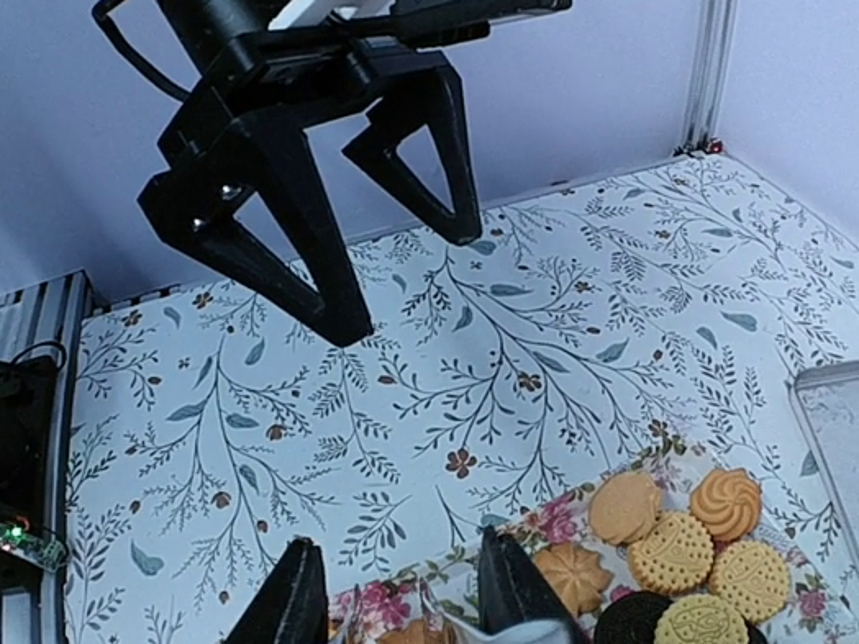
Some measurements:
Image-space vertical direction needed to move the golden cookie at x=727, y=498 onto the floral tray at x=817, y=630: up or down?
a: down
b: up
a
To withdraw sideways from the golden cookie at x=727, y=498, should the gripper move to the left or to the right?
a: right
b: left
b
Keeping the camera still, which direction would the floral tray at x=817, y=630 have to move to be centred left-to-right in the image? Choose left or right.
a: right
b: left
b
